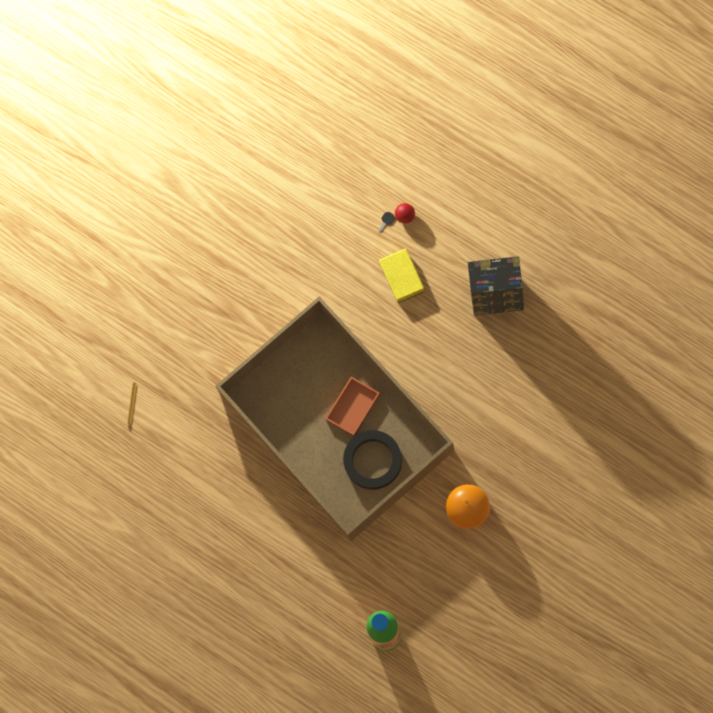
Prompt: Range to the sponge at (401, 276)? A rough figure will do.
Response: ~5.2 m

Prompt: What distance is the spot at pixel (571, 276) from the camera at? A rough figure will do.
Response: ~5.2 m

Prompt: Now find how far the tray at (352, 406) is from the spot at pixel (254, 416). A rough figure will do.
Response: ~0.2 m

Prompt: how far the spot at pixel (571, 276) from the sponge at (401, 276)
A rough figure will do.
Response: ~0.3 m

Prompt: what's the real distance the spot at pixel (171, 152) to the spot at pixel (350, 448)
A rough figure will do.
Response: ~0.7 m

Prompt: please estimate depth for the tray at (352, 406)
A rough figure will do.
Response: ~5.2 m

